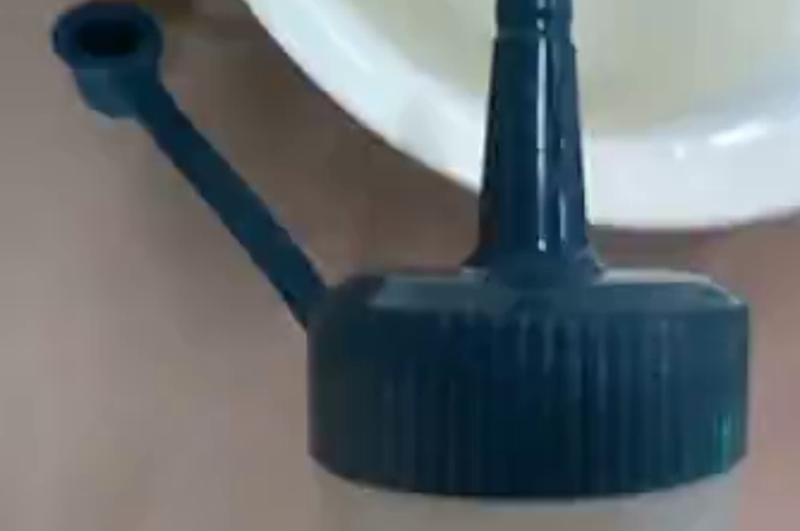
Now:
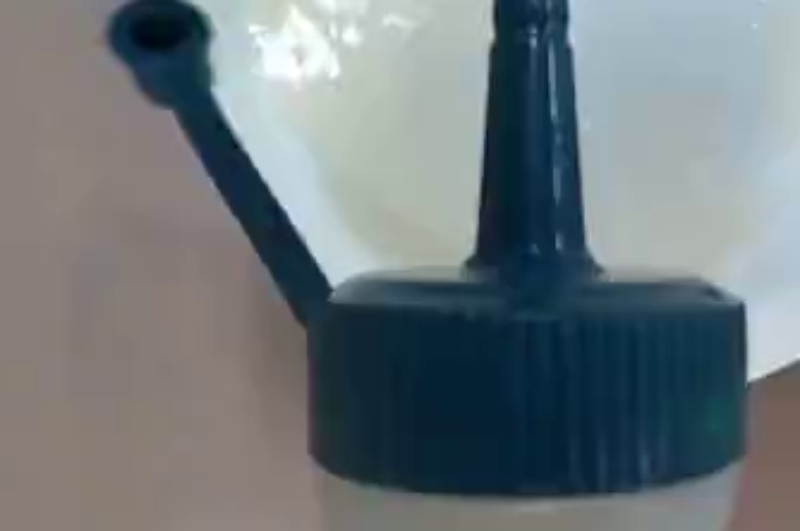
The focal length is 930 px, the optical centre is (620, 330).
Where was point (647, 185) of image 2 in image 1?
out of view
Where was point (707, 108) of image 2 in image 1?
out of view
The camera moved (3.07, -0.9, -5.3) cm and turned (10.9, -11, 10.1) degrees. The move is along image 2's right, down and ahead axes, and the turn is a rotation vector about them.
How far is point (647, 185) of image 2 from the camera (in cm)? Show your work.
In image 1: out of view, so can't triangulate
Depth by eye ≈ 23.3 cm
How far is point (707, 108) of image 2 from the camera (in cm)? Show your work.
In image 1: out of view, so can't triangulate
Depth by eye ≈ 22.8 cm
